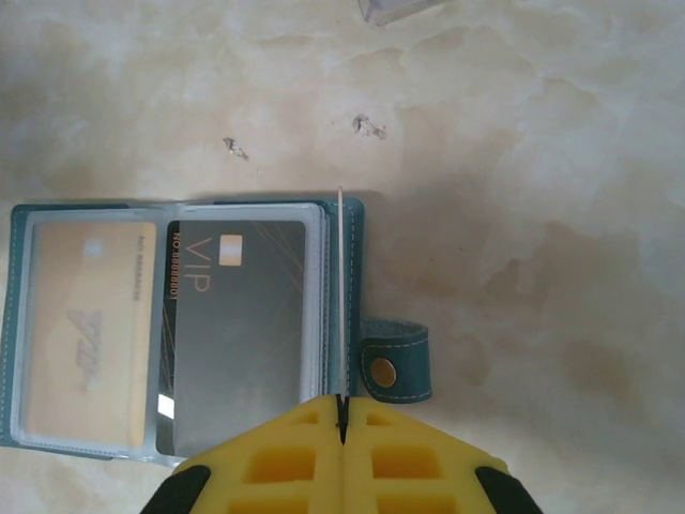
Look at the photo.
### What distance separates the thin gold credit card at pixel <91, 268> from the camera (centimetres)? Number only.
16.6

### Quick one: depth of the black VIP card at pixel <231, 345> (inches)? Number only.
5.9

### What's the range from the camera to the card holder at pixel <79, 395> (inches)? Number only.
6.5

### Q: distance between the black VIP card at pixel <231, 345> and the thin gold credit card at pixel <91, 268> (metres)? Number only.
0.069

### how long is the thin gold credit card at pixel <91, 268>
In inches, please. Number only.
3.4

